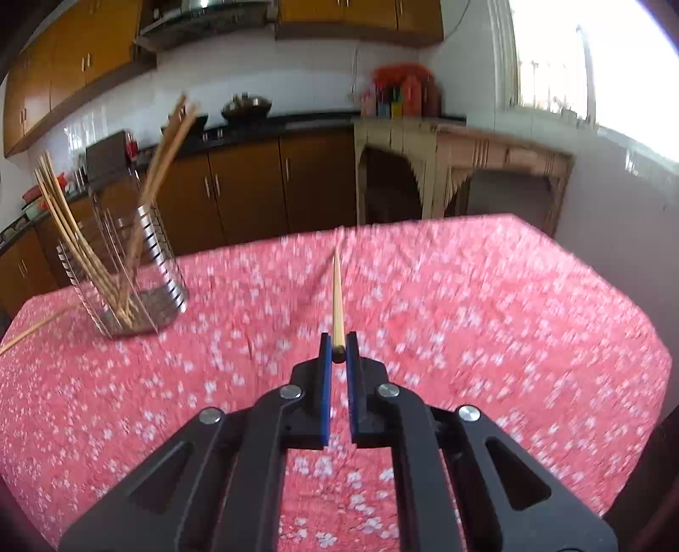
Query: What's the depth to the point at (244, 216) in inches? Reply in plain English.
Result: The camera is 52.2 inches from the point at (244, 216).
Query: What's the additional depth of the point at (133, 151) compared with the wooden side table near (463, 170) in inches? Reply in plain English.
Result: Roughly 23.3 inches.
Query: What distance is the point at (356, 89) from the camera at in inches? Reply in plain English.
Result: Somewhere near 60.8 inches.
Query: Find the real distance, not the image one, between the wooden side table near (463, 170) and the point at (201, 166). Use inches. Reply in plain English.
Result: approx 46.2 inches
